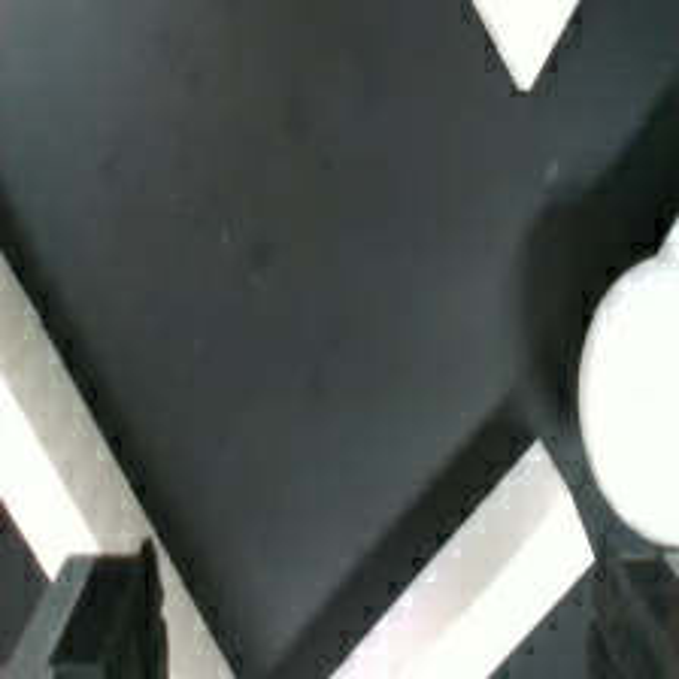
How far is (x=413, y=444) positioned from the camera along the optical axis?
0.213m

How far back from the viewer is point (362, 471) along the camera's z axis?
21.4 cm

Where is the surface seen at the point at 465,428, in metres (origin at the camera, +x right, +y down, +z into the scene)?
(0.054, 0.024, 0.213)

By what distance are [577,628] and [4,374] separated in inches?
9.93

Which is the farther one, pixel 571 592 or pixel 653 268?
pixel 571 592

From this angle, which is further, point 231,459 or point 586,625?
point 586,625

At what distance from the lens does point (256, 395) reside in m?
0.207

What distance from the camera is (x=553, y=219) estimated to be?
19.9 cm

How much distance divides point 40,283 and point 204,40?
8.8 centimetres

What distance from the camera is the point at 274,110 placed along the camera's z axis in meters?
0.187

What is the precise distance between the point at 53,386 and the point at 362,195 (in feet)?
0.427

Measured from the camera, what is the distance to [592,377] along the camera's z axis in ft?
0.582

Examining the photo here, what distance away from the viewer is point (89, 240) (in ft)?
0.635

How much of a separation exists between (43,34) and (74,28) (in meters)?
0.012

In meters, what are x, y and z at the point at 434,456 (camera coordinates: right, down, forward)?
(0.041, 0.031, 0.214)

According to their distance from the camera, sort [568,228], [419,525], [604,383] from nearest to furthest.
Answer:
[604,383]
[568,228]
[419,525]

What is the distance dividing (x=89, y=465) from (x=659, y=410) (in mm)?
210

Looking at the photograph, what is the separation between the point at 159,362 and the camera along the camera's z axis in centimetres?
20.3

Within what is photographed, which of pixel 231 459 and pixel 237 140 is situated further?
pixel 231 459

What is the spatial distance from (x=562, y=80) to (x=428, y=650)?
138 mm

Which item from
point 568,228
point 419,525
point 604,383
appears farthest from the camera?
point 419,525

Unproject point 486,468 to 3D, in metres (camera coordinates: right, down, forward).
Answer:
(0.064, 0.034, 0.216)

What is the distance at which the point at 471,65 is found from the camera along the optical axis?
18.7 centimetres
